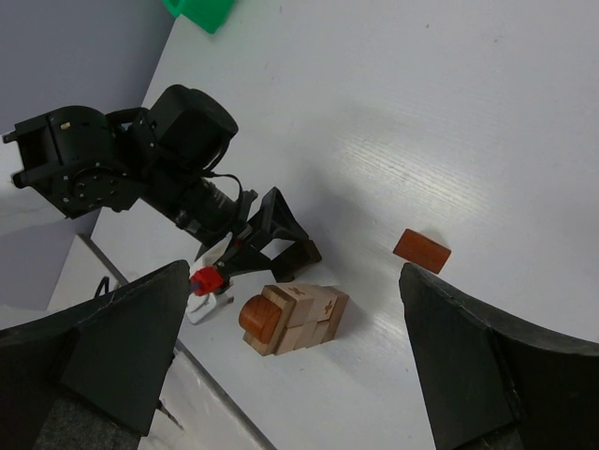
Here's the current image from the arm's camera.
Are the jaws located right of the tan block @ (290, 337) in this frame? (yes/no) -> yes
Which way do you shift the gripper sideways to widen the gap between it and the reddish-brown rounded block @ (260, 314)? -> right
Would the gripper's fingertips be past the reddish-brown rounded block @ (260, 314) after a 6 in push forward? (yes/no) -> yes
